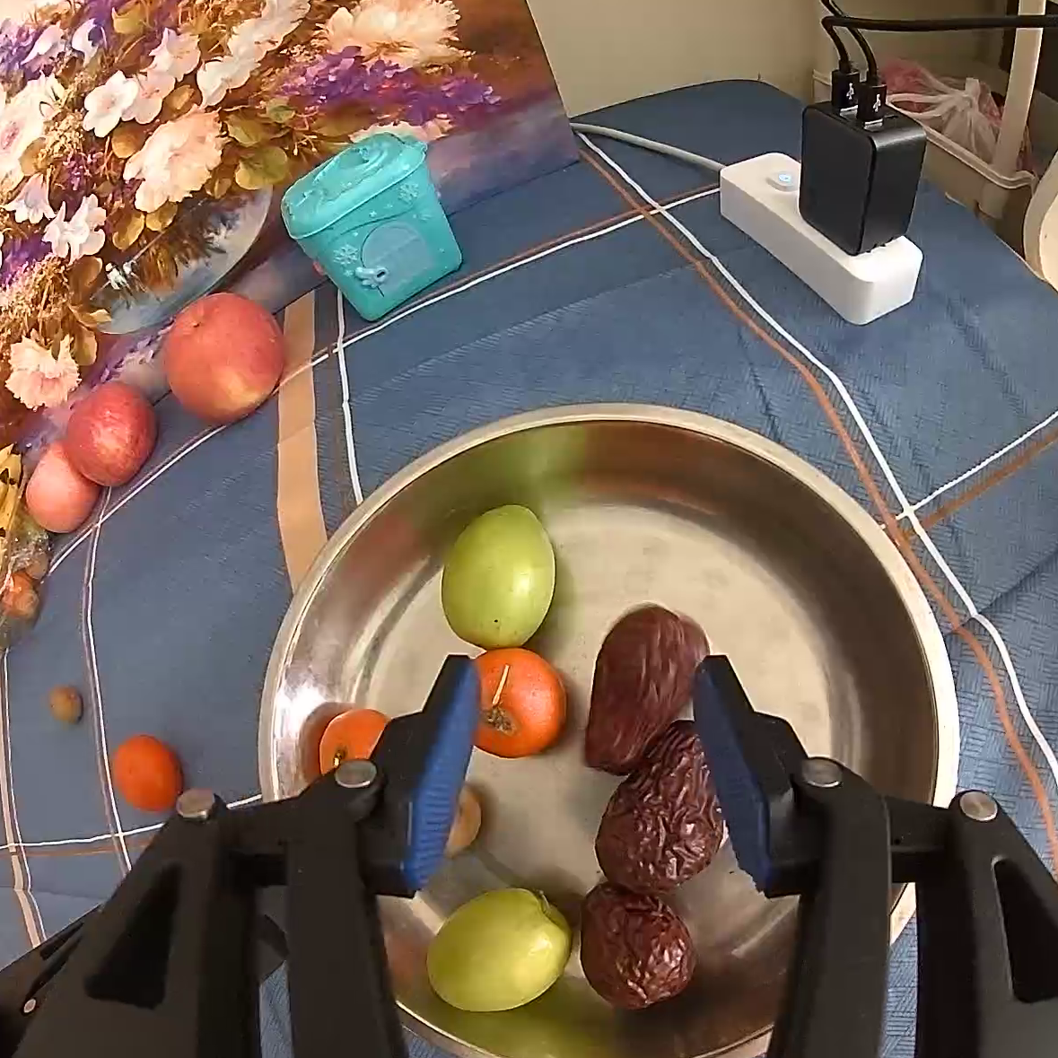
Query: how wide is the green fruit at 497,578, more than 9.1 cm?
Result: No
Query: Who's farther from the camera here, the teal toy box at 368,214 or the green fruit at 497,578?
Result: The teal toy box
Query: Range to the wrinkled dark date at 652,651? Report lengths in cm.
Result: 15.9 cm
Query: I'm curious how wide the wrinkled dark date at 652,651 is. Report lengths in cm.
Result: 2.9 cm
